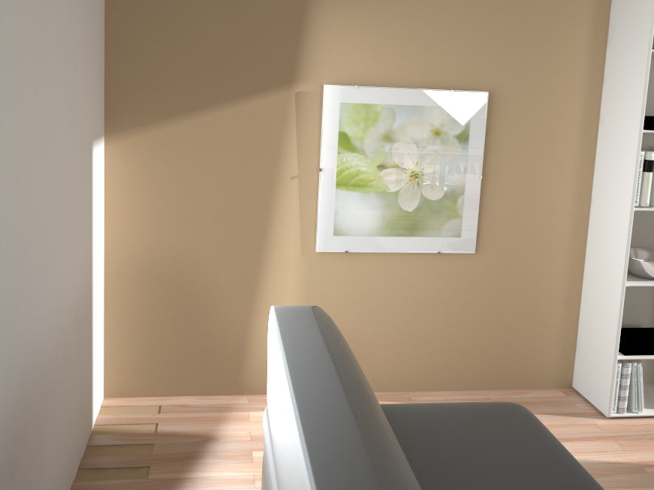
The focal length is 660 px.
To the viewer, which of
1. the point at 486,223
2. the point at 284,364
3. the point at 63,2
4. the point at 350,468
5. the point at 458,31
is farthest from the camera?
the point at 486,223

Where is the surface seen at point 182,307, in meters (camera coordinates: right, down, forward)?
(-0.70, 0.30, 3.25)

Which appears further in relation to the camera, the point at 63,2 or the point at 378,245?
the point at 378,245

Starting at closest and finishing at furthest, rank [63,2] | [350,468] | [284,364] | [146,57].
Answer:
1. [350,468]
2. [284,364]
3. [63,2]
4. [146,57]

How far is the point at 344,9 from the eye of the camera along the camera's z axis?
3.02 meters

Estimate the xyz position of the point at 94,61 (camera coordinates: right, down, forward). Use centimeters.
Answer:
(-98, -77, 269)

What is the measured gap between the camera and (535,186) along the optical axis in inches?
133

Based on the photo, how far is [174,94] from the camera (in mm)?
2990

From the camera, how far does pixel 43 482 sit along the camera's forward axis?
7.16ft

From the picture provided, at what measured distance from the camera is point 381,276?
3.37 m

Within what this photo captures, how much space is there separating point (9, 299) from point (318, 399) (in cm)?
84

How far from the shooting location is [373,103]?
3.11 m

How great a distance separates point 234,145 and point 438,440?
1.63m

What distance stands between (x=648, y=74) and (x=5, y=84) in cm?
268

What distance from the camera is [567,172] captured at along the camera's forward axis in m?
3.39

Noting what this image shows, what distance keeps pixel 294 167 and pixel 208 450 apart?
1.31m

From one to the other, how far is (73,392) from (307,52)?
177 centimetres

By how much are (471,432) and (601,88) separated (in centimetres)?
199

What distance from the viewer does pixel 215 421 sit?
3.15 meters

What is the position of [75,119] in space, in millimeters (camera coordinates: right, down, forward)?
(-926, -459, 2372)

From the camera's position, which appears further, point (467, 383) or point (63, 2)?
point (467, 383)

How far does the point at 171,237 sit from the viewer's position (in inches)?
124

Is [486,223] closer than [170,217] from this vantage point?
No
